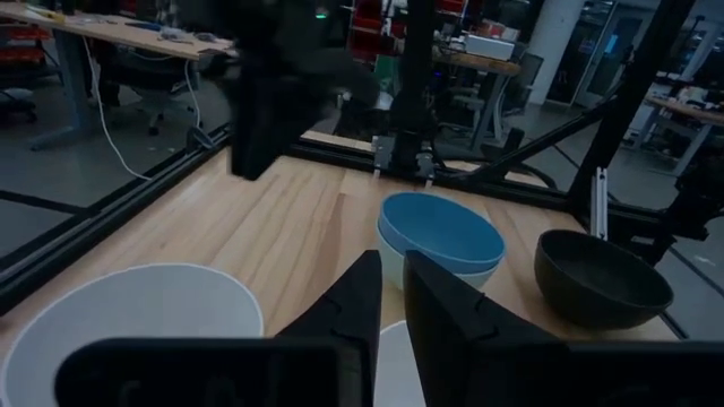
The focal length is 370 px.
**Quick one: depth of point (20, 199)? [feet] Tell me briefly.**
The distance from the camera to point (20, 199) is 6.7 feet.

**Is the gap between the camera and point (118, 150) smaller than 13 feet? Reply YES or NO.**
YES

**how far away is point (664, 105) from the camera in this shot
[feet] Tell me briefly.**
Point (664, 105) appears at a camera distance of 14.9 feet.

**Who's farther from the camera here, point (638, 138) or point (302, 70)? Tell me briefly.**
For point (638, 138) versus point (302, 70), the deeper object is point (638, 138).

**What's the camera's distance to point (60, 26)? [feet] Tell me briefly.**
The z-distance from the camera to point (60, 26) is 6.9 feet.

**How far back from the lens is point (98, 303)? [feet] Tell me briefly.**
Judging by eye, point (98, 303) is 0.9 feet from the camera.

